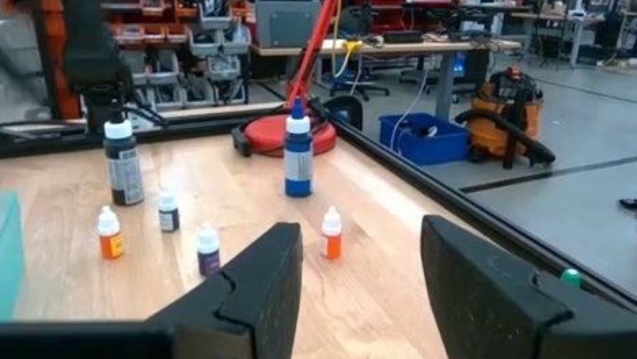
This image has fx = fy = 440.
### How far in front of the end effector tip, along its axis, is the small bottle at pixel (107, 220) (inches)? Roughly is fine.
10 inches.

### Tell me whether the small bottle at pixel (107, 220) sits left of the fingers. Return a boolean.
True

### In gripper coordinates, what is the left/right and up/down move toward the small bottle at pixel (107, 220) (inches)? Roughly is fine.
8 inches left / 6 inches down.

